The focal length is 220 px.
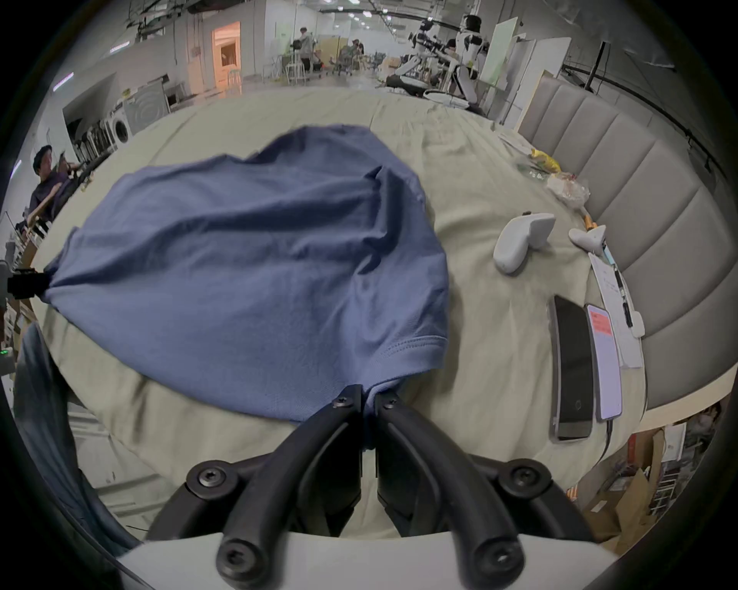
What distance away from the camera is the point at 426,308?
0.130 metres

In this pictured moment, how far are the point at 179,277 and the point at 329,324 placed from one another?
5.89 inches

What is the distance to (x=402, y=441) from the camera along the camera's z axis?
0.064 meters

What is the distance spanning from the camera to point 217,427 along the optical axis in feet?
0.348

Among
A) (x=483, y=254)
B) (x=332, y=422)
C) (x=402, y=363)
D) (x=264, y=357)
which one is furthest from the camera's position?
(x=483, y=254)

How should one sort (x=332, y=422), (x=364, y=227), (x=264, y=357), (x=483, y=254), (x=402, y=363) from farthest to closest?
(x=483, y=254), (x=364, y=227), (x=264, y=357), (x=402, y=363), (x=332, y=422)

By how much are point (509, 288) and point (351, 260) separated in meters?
0.160

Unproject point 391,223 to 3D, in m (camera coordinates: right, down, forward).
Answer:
(0.018, -0.060, 0.175)

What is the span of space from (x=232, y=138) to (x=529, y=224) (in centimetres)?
51.5

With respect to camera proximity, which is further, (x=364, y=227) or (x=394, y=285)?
(x=364, y=227)

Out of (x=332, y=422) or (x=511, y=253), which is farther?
(x=511, y=253)

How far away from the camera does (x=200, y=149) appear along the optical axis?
0.895ft

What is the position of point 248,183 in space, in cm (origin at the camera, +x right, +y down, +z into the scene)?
(-14.2, -13.2, 20.9)

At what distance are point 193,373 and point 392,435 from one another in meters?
0.139

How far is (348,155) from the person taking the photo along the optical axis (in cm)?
24.5

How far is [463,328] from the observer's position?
6.48 inches

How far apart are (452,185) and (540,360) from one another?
0.248 meters

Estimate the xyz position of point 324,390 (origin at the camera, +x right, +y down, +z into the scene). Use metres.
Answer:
(-0.028, 0.060, 0.128)

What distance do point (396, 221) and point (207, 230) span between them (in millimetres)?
186

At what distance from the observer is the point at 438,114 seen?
19.86 inches

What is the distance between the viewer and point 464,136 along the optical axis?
1.338 feet

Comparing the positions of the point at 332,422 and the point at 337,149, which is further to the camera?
the point at 337,149

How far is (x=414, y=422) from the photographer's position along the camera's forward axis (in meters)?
0.070
